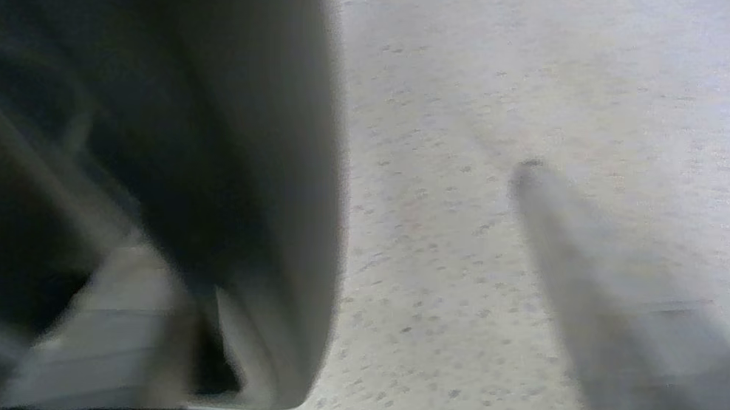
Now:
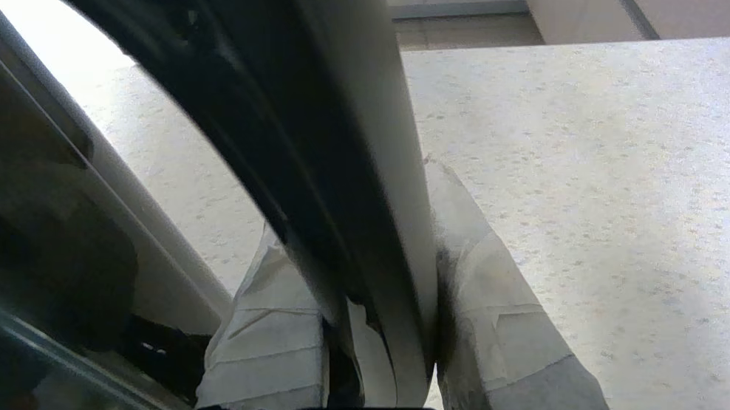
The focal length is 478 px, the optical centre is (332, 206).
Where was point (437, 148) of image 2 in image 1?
[391, 85]
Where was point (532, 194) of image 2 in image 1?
[504, 144]
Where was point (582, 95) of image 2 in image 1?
[567, 33]
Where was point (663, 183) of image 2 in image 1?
[659, 137]
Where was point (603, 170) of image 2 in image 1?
[589, 119]
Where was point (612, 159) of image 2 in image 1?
[599, 106]
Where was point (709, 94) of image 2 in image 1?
[711, 39]
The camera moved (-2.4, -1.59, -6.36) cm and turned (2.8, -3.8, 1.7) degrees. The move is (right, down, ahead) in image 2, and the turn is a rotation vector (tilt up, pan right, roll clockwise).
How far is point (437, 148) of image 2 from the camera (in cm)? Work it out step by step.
In image 1: (391, 85)
Lens distortion: small
Without the rotation = (391, 85) rotated by (-2.8, 3.8, -1.7) degrees = (419, 106)
Parallax in y = 106 - 148 = -42 px
Pixels from centre = 106 - 206 = -100 px
Depth = (focal length * move down - pixels from centre * move ahead) / parallax = (478 * (-1.59) - (-100) * (-6.36)) / (-42) = (-760.02 - 636) / (-42) = -1396.02 / (-42) = 33.2 cm
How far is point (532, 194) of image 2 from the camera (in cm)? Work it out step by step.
In image 1: (504, 144)
Lens distortion: small
Without the rotation = (504, 144) rotated by (-2.8, 3.8, -1.7) degrees = (538, 161)
Parallax in y = 161 - 194 = -33 px
Pixels from centre = 161 - 206 = -45 px
Depth = (focal length * move down - pixels from centre * move ahead) / parallax = (478 * (-1.59) - (-45) * (-6.36)) / (-33) = (-760.02 - 286.2) / (-33) = -1046.22 / (-33) = 31.7 cm
